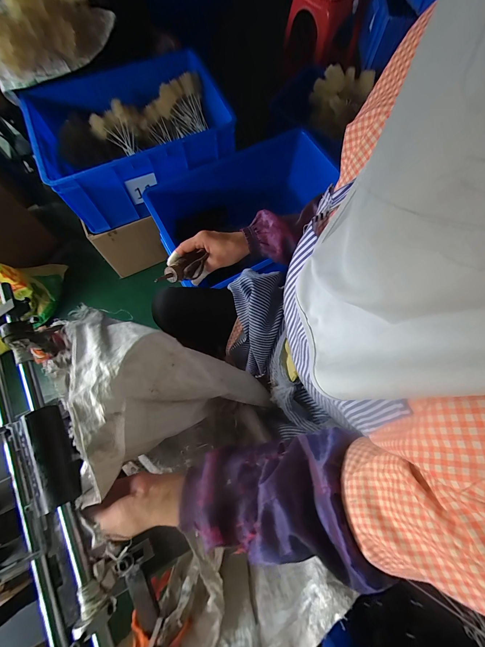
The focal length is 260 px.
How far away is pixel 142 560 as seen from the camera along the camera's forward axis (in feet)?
1.281

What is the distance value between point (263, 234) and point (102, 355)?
29.4 centimetres

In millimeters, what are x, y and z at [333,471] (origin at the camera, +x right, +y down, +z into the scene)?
(86, 141, 249)

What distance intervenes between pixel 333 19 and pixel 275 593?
2.379 meters

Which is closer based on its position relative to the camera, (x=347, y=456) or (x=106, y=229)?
(x=347, y=456)

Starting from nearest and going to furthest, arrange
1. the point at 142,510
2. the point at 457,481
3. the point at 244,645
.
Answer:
the point at 457,481
the point at 142,510
the point at 244,645

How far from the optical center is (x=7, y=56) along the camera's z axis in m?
0.666

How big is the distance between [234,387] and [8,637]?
0.499 m

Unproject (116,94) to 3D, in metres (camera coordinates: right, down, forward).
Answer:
(-0.464, -0.842, 0.959)

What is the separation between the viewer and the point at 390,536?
0.192 meters

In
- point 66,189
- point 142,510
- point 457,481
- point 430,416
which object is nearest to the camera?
point 457,481

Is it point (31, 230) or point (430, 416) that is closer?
point (430, 416)

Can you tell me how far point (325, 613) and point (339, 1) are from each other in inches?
96.23

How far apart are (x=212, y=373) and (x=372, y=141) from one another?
14.12 inches

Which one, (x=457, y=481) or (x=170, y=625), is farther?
(x=170, y=625)

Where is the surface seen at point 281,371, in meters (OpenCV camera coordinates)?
(0.070, 0.085, 0.461)

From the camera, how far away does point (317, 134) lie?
1.450 meters

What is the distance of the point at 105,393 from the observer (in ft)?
1.013

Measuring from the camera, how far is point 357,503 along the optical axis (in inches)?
8.47

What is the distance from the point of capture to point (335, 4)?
4.703ft

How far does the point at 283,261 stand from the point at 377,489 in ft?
1.106

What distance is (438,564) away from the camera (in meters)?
0.171

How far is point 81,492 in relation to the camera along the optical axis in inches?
12.70
